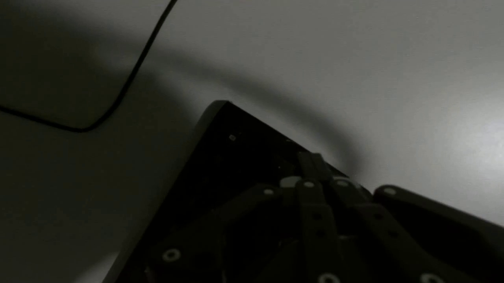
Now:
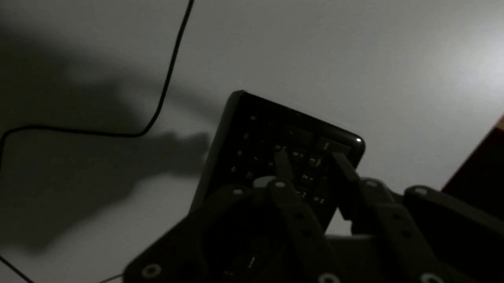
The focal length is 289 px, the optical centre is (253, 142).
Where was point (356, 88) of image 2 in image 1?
[372, 127]
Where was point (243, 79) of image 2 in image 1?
[230, 89]
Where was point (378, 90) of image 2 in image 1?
[400, 135]
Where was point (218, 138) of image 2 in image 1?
[184, 155]
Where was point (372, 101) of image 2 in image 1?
[389, 148]
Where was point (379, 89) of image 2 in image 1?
[401, 134]
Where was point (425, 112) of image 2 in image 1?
[456, 176]
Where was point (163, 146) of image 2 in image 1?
[113, 151]
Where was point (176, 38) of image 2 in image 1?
[159, 20]
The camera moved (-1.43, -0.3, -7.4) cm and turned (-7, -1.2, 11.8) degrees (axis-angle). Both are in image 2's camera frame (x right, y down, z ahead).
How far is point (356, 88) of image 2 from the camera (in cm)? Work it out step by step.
Match in image 1: (372, 127)
Lens distortion: small
Corrected for the turn = (372, 127) rotated by (7, 1.2, -11.8) degrees = (372, 66)
Shift in y = 66 − 88 = -22 px
Pixels from centre = 66 − 142 = -76 px
Depth = (focal length × move down − pixels from centre × move ahead) ÷ shift = (289 × (-0.3) − (-76) × (-7.4)) ÷ (-22) = (-86.7 − 562.4) ÷ (-22) = -649.1 ÷ (-22) = 29.5 cm
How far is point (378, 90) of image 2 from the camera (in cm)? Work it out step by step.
Match in image 1: (400, 135)
Lens distortion: small
Corrected for the turn = (400, 135) rotated by (7, 1.2, -11.8) degrees = (402, 68)
Shift in x = 402 − 378 = 24 px
Pixels from centre = 402 − 253 = 149 px
Depth = (focal length × move right − pixels from centre × move ahead) ÷ shift = (289 × (-1.43) − 149 × (-7.4)) ÷ 24 = (-413.27 − (-1102.6)) ÷ 24 = 689.33 ÷ 24 = 28.7 cm
